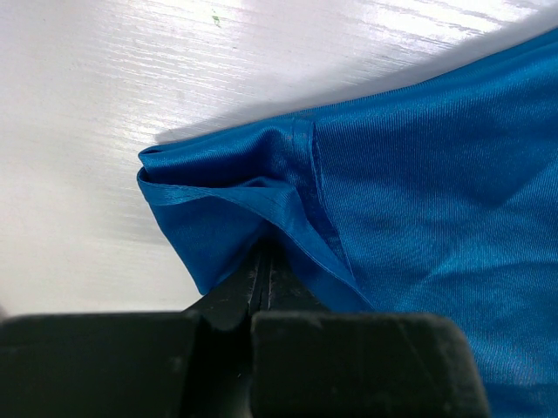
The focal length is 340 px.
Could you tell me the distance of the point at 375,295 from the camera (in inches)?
6.45

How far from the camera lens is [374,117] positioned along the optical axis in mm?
118

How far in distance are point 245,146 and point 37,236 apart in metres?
0.107

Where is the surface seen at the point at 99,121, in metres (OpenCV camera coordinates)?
(-0.067, -0.034, 0.125)

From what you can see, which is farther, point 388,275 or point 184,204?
point 388,275

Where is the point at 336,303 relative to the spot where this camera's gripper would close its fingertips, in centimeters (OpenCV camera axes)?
(3.3, 2.7, 1.4)

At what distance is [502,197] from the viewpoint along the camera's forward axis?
0.135 meters

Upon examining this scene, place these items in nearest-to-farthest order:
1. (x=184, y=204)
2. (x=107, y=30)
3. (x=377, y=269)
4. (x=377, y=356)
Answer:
(x=377, y=356) < (x=107, y=30) < (x=184, y=204) < (x=377, y=269)

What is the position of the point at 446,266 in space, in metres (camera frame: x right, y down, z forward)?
(0.075, 0.024, 0.154)

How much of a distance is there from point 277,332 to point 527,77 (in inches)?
4.91

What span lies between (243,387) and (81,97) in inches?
4.48

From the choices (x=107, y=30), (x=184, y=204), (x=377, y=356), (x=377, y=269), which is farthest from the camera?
(x=377, y=269)

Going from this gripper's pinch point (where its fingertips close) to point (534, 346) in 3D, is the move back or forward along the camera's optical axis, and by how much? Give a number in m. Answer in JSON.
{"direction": "forward", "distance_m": 0.029}

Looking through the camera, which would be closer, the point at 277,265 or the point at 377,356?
the point at 377,356

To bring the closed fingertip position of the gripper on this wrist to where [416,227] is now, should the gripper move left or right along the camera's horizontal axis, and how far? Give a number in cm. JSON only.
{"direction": "right", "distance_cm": 6.3}

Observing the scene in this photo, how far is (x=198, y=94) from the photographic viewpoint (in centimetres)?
12.0

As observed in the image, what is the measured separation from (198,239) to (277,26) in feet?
0.283

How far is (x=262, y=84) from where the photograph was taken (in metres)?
0.117

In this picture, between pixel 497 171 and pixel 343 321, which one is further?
pixel 497 171

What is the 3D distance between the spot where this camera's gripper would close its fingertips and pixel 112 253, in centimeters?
7.3

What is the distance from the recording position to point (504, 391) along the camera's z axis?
0.642 ft

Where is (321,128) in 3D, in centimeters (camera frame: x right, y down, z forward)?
(1.4, -3.0, 12.1)

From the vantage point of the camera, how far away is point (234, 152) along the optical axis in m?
0.125

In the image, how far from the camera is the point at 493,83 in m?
0.111

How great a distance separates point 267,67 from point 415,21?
0.161ft

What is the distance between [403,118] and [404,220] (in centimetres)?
4.5

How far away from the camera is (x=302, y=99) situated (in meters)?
0.120
